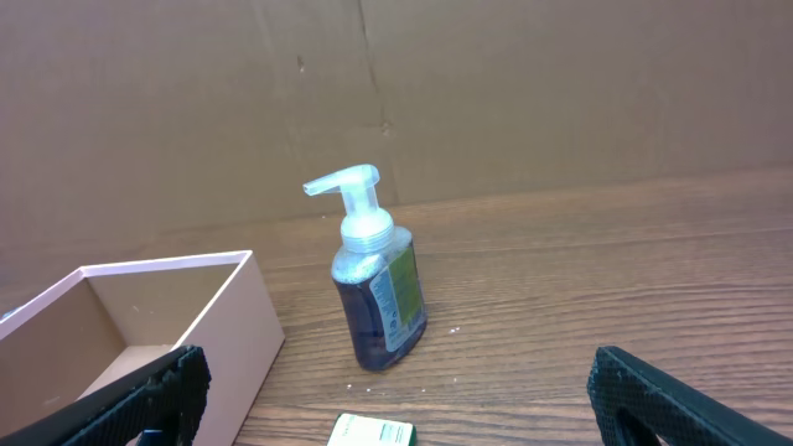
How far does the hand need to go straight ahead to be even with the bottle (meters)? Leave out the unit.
0.193
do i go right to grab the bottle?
no
